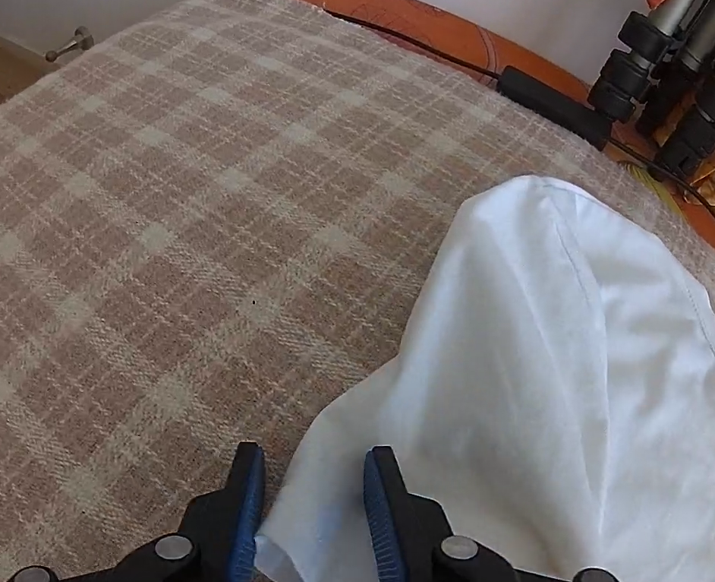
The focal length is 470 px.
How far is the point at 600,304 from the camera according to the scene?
0.145 metres

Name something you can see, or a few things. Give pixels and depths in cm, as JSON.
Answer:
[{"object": "sleeve", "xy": [420, 409], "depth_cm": 12.1}]

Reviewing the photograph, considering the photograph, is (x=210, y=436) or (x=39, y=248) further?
(x=39, y=248)

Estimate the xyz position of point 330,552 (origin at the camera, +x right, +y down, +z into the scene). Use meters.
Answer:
(-0.005, 0.062, 0.099)

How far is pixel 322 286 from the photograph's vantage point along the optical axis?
149 millimetres

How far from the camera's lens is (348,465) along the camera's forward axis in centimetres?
11.0

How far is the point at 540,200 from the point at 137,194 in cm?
14.7

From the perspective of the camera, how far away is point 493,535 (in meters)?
0.108

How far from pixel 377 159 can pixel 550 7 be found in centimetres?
18.7

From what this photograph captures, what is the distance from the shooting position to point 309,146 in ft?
0.601

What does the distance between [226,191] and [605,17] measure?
0.252m

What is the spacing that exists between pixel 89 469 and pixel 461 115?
20.7 centimetres

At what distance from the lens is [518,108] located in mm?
219

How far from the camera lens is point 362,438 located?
0.374ft

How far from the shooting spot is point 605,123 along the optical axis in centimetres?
22.3

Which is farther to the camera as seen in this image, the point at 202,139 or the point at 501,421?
the point at 202,139

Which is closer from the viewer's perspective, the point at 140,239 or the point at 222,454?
the point at 222,454

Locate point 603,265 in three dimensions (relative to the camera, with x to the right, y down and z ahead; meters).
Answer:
(0.092, -0.011, 0.158)
